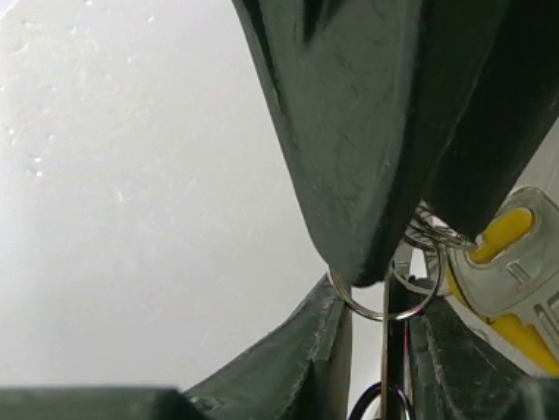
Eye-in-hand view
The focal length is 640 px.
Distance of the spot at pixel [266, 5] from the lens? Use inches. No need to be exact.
3
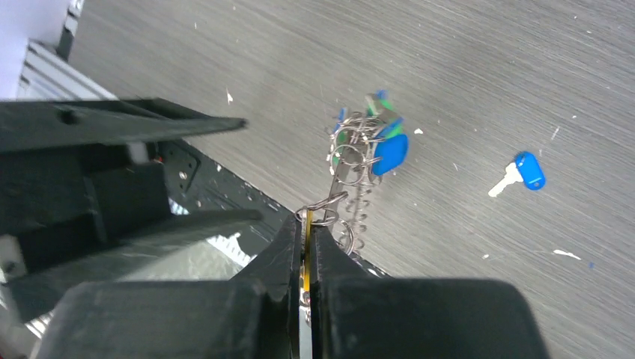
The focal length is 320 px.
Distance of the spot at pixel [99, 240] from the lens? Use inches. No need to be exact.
7
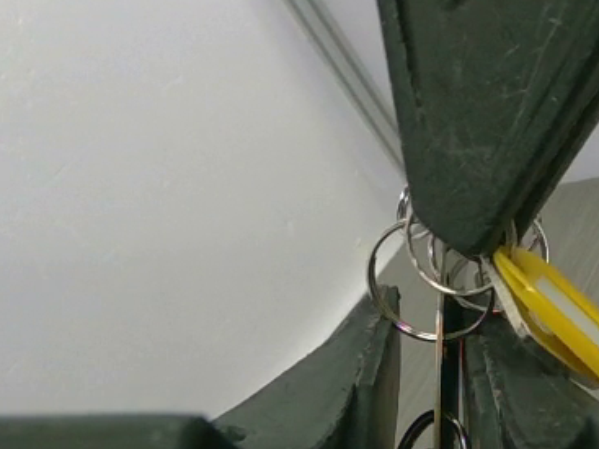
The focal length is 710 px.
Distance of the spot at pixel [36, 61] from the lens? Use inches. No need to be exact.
29
